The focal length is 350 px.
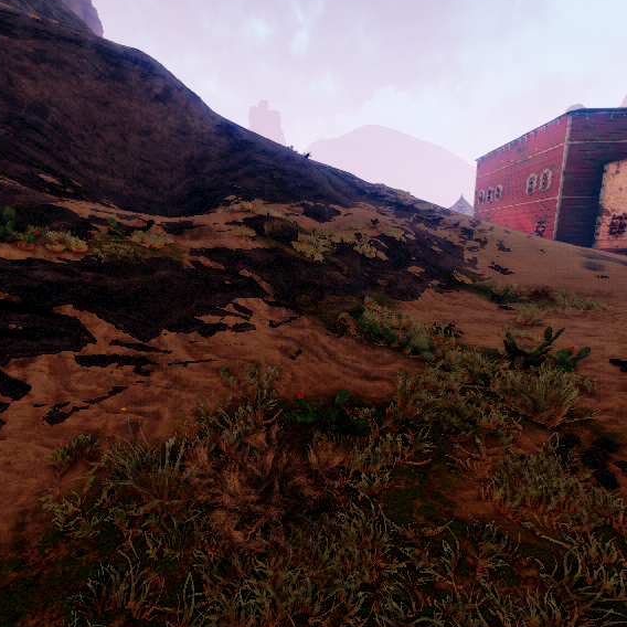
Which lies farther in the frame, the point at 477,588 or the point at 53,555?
the point at 53,555

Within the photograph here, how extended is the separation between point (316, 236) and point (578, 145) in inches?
1154

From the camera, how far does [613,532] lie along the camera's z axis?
220 centimetres

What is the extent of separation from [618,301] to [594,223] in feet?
80.9

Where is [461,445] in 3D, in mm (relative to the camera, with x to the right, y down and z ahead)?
(1328, 1182, 3166)

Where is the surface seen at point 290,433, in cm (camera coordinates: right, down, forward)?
(-17, 90, 264)

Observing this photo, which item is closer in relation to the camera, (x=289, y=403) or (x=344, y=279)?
(x=289, y=403)

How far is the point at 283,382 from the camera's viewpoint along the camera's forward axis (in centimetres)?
399

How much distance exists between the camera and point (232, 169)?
1481 centimetres

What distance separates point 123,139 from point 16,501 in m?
13.5

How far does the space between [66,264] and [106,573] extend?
3905 mm

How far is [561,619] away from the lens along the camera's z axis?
5.39ft

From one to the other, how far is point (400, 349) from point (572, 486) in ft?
10.4

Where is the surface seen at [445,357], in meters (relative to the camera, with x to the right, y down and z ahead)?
(2.00, 0.66, 5.40)

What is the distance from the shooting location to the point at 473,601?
5.82ft

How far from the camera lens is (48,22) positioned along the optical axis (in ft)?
41.8

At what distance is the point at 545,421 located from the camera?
3.50 metres

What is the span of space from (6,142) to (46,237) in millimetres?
5969

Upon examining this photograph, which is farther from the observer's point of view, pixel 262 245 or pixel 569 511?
pixel 262 245

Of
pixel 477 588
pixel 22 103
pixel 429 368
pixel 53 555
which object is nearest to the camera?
pixel 477 588

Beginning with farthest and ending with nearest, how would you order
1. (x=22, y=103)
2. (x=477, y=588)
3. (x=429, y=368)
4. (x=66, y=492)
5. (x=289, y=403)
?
(x=22, y=103)
(x=429, y=368)
(x=289, y=403)
(x=66, y=492)
(x=477, y=588)

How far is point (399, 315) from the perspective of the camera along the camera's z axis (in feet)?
24.0

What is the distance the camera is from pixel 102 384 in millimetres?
3361
